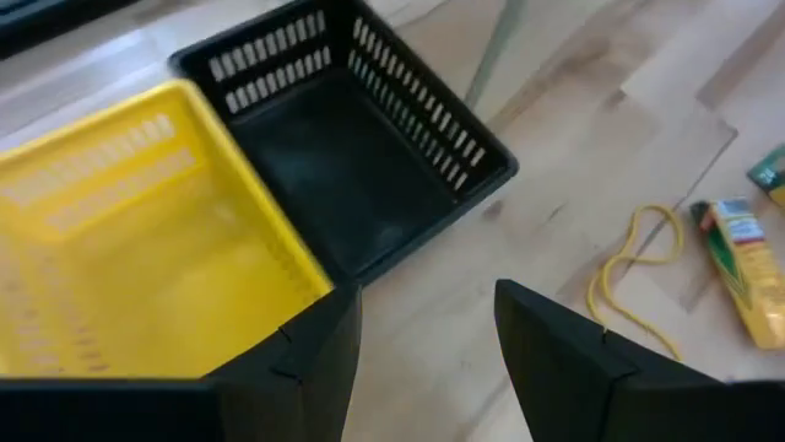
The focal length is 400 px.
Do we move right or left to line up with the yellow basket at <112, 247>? left
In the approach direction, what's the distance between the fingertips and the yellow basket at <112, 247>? 9.4 cm
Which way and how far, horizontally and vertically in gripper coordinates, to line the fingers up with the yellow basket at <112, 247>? left 16.0 cm and down 2.7 cm
